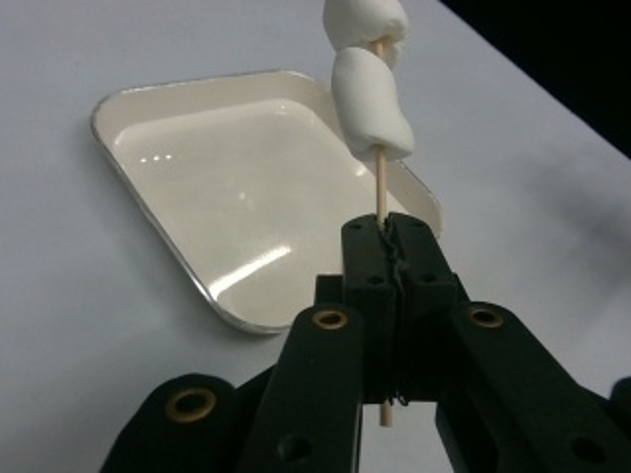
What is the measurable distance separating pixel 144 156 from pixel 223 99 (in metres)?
0.066

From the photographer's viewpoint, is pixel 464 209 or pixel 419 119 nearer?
pixel 464 209

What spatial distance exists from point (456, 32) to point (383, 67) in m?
0.429

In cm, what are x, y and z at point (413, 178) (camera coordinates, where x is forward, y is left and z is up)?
(25.8, -6.0, 3.6)

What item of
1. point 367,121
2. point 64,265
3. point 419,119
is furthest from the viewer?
point 419,119

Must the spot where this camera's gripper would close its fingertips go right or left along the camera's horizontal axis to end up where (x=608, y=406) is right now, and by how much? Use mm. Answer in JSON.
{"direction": "right", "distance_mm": 23}

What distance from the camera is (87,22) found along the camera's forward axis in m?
0.274

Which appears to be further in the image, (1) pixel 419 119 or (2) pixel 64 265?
(1) pixel 419 119

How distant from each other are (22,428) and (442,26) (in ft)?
1.683

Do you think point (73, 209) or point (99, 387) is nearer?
point (99, 387)

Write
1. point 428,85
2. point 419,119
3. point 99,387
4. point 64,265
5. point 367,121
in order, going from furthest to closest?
point 428,85 → point 419,119 → point 64,265 → point 99,387 → point 367,121

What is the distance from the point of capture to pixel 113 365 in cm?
16.1

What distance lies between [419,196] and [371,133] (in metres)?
0.153

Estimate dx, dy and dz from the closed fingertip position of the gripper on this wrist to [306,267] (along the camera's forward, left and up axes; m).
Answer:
(0.101, 0.021, -0.008)

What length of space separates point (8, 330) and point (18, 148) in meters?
0.091

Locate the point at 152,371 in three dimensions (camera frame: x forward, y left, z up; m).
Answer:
(0.164, 0.061, -0.051)

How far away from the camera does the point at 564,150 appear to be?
39.8 centimetres

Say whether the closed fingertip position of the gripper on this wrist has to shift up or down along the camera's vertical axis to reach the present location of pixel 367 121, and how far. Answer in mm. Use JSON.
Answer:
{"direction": "up", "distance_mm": 38}

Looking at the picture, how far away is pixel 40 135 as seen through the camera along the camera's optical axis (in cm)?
21.2

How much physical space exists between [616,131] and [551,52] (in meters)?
0.172

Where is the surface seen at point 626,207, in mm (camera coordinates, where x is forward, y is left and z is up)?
(374, -285, 26)

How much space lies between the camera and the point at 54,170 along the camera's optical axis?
0.202m

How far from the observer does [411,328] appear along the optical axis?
79 millimetres

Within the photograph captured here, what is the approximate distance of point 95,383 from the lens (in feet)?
0.510

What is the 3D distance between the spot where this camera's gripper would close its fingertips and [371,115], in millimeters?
40

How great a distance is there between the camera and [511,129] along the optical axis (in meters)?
0.387

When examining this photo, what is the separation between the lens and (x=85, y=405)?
0.151 meters
